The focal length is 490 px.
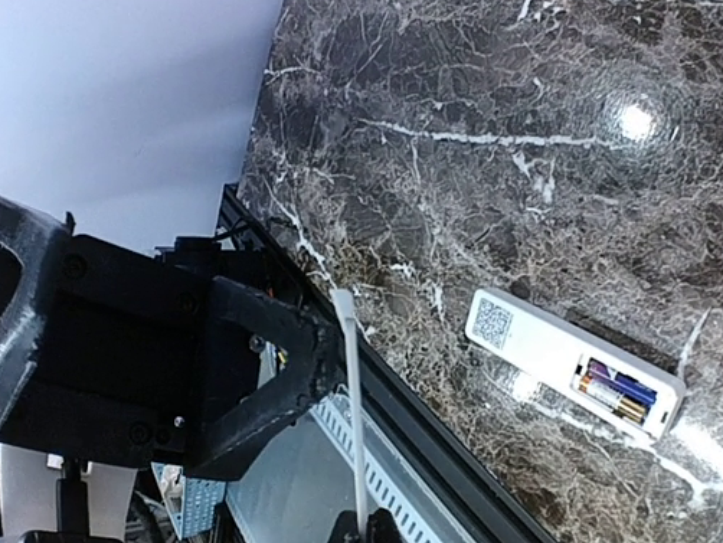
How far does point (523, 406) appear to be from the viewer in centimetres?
30.9

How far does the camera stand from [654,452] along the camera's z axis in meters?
0.231

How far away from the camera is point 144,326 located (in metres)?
0.147

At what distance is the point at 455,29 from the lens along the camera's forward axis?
0.353 metres

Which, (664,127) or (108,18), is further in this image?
(108,18)

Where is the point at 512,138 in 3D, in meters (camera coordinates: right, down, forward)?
(0.102, -0.090, 0.316)

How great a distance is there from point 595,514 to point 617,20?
0.303m

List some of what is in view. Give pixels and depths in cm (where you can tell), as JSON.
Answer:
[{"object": "thin white battery cover", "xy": [352, 353]}, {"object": "remote", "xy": [549, 350], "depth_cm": 27.1}]

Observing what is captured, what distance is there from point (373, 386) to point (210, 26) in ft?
1.715

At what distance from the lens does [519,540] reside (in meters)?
0.304

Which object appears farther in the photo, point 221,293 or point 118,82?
point 118,82

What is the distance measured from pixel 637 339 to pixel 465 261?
141 mm

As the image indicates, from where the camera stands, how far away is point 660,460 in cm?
22.7

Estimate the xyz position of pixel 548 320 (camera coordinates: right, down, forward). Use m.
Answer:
(0.110, 0.029, 0.276)

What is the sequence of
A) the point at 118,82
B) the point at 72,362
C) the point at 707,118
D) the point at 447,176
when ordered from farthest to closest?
1. the point at 118,82
2. the point at 447,176
3. the point at 707,118
4. the point at 72,362

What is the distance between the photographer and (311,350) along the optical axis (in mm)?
102

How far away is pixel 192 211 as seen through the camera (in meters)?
0.731

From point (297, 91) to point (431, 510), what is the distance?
473 millimetres
